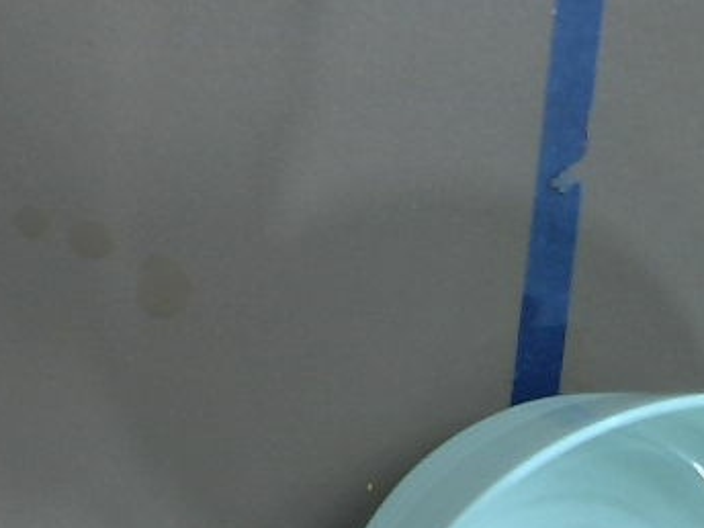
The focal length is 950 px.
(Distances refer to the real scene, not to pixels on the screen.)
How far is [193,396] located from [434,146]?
0.07 meters

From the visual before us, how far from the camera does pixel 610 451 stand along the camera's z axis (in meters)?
0.20

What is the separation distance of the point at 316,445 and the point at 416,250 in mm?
44

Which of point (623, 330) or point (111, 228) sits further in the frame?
point (623, 330)

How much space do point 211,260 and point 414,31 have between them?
0.06 metres

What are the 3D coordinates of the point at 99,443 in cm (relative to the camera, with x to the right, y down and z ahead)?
(-5.0, 3.5, 18.5)

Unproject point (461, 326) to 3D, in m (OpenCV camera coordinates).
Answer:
(0.022, 0.013, 0.196)

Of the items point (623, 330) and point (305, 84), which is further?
point (623, 330)

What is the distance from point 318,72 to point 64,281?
63mm

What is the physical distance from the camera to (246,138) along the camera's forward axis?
0.18m

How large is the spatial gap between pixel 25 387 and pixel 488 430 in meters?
0.09

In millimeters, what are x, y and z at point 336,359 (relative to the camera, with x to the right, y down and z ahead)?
(-3, 19, 192)

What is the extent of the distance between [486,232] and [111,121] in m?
0.08

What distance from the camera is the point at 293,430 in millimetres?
192

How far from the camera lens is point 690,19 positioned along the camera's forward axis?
19.4 centimetres

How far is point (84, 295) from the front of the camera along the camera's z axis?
179 millimetres

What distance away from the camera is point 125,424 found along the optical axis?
7.29 inches

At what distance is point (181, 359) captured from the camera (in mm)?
185

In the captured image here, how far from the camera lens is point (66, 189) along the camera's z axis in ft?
0.57

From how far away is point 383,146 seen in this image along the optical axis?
186 mm

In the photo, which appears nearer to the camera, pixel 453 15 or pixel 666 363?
pixel 453 15
